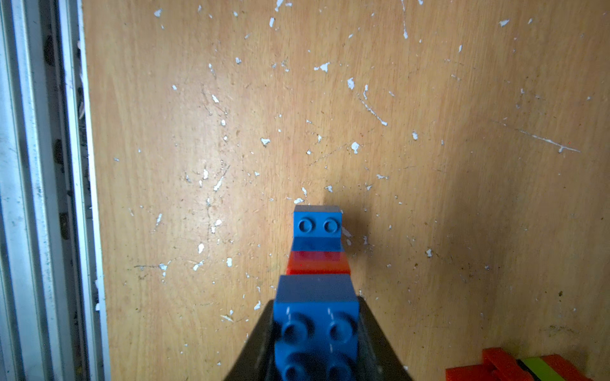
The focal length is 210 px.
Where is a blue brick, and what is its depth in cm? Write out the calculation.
Location: (316, 306)
Opposite edges: (278, 327), (356, 326)
Span in the image = sqrt((356 - 278)^2 + (327 - 326)^2) = 78 px
Physical span: about 2.7 cm
Depth = focal length * physical span / span in the image = 210 * 2.7 / 78 = 7.3 cm
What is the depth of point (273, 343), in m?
0.077
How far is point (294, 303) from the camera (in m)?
0.075
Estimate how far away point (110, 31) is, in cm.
17.5
